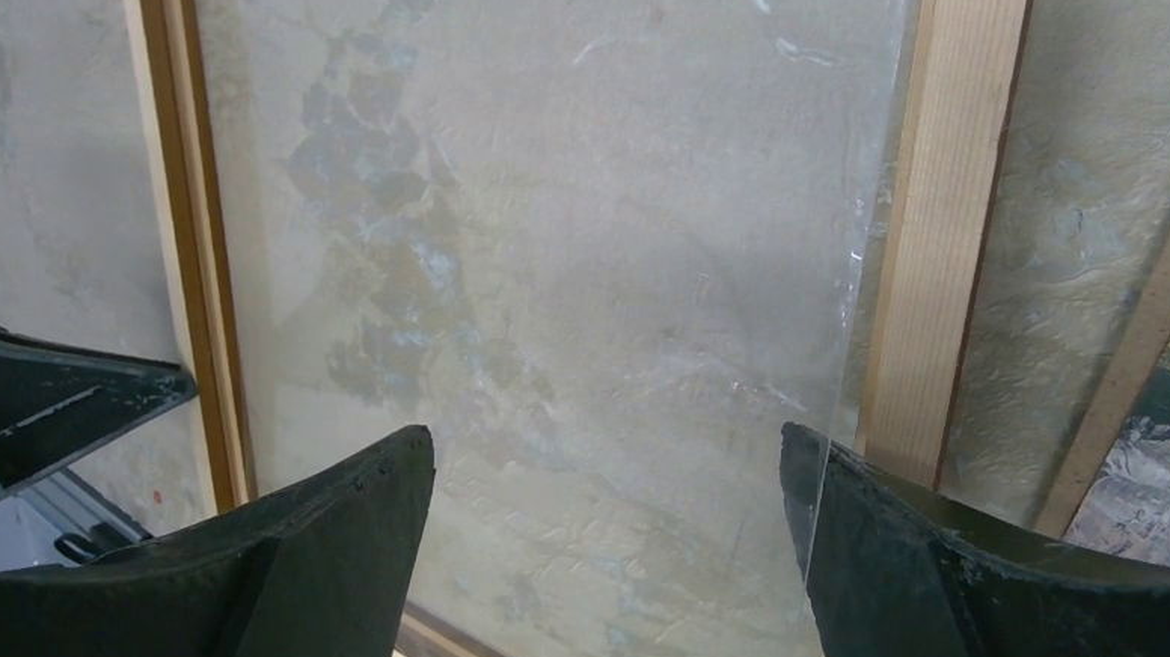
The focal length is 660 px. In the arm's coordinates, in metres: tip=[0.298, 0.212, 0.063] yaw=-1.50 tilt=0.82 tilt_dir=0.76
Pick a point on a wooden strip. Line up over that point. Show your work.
Wooden strip: pixel (162, 32)
Going straight down, the gripper lands at: (697, 390)
Offset right in the image ≈ -0.262 m
Offset up in the image ≈ 0.124 m
Image right, in the arm's axes = (cos(yaw), sin(yaw)) = (cos(-1.50), sin(-1.50)) = (0.071, -0.997)
Image up, in the arm's axes = (-sin(yaw), cos(yaw)) = (0.997, 0.071)
Move = offset right × image right + offset up × image up = -0.262 × (0.071, -0.997) + 0.124 × (0.997, 0.071) = (0.105, 0.270) m
New position = tip + move = (0.298, 0.212) + (0.105, 0.270) = (0.403, 0.482) m
Length of the move = √(0.105² + 0.270²) = 0.290 m
Lined up already (within 0.02 m)? 0.290 ≥ 0.02, so no
